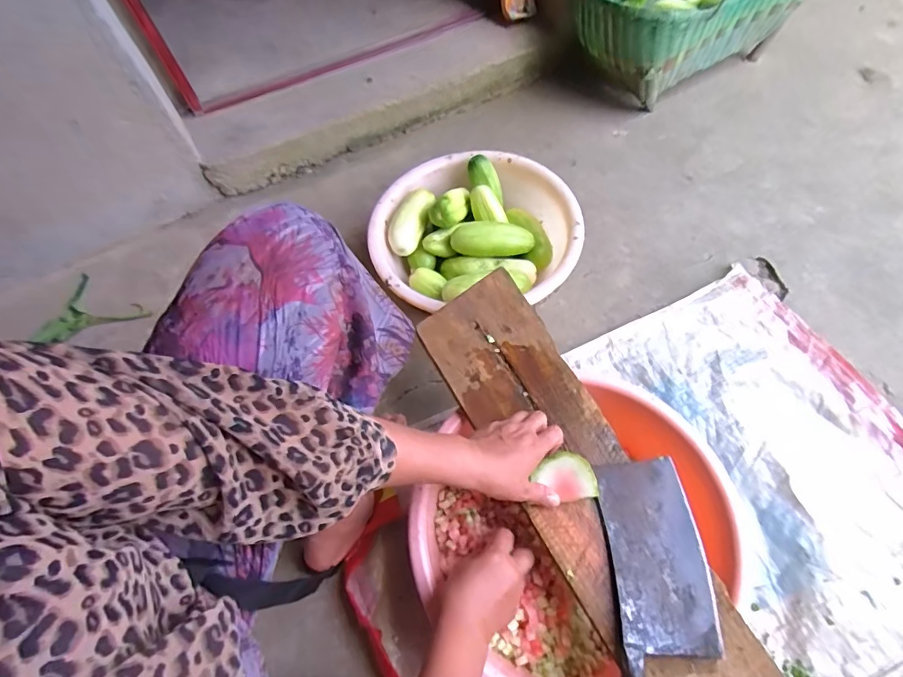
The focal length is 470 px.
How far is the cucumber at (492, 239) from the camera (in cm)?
84.9
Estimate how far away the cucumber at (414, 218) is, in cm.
87.6
